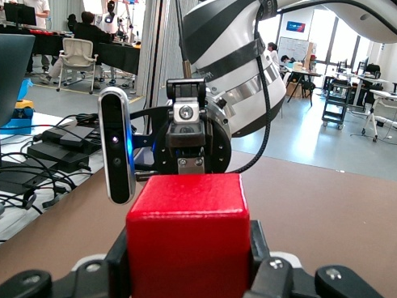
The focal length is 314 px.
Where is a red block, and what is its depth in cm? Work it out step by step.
Pixel: (188, 245)
Edges: (127, 241), (250, 241)
Span in pixels = 250 - 127 = 123 px
Actual span ≈ 5.0 cm
Distance from the camera = focal length × actual span / span in pixels = 314 × 5.0 / 123 = 12.8 cm
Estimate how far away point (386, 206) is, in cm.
106.0
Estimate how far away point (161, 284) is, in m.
0.129
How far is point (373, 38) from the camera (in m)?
0.442
